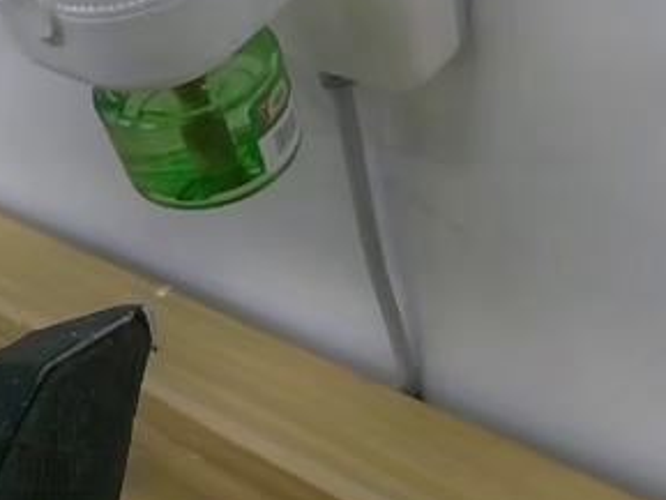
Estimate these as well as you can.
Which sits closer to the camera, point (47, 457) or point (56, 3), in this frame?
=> point (47, 457)
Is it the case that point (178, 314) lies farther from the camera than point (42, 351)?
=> yes
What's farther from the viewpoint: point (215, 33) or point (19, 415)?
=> point (215, 33)
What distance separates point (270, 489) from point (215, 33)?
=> 24.8 cm
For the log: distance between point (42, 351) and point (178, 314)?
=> 38.3 cm
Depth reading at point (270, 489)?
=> 37.0 cm
